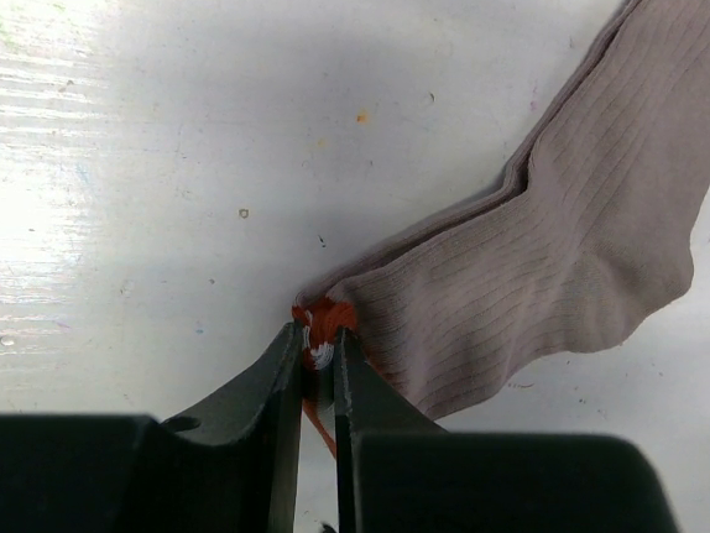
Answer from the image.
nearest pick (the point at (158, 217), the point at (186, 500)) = point at (186, 500)
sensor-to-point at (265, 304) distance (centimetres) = 15.3
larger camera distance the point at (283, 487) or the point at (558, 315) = point at (558, 315)
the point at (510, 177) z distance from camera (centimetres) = 16.3
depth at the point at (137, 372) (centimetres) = 14.7
